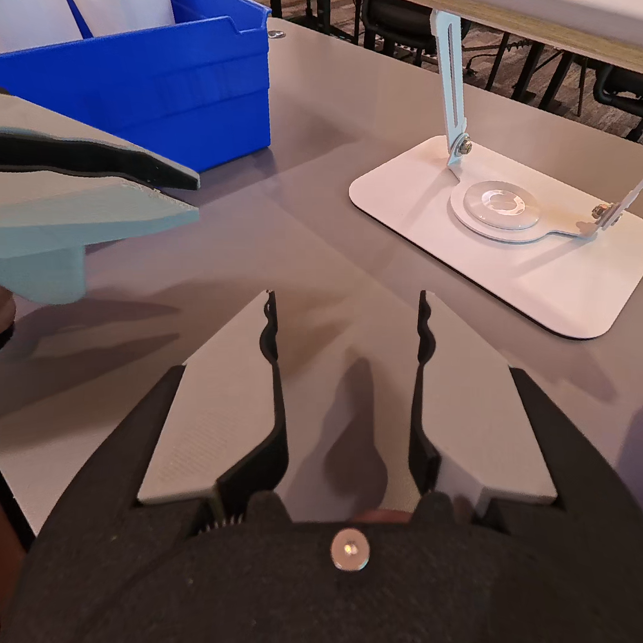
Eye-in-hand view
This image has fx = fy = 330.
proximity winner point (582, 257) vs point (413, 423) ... point (413, 423)
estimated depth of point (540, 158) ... 32.2 cm
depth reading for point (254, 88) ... 28.4 cm
